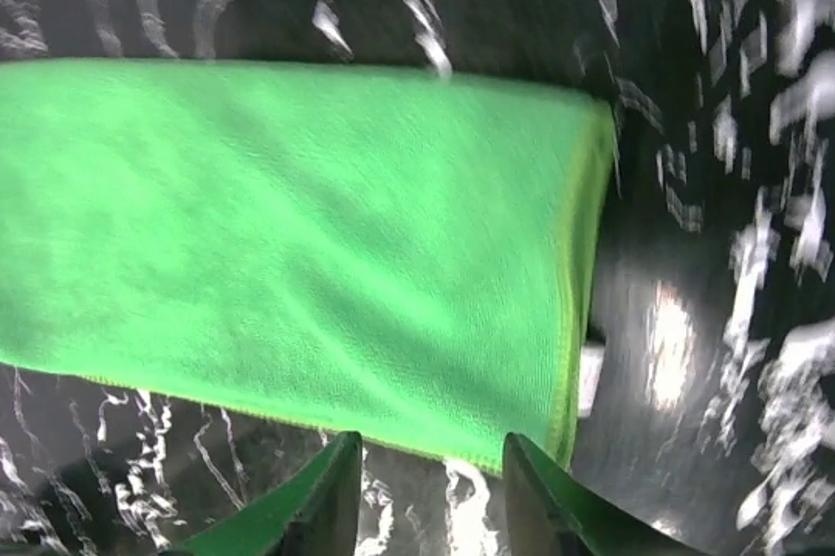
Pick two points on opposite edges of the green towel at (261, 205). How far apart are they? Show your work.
True span ≈ 14.8 cm
Endpoints: (234, 409), (281, 64)
Apparent span = √((281 − 234)² + (409 − 64)²) = 348 px
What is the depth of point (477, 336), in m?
0.216
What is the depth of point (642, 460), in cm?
23.6
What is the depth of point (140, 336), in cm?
27.8
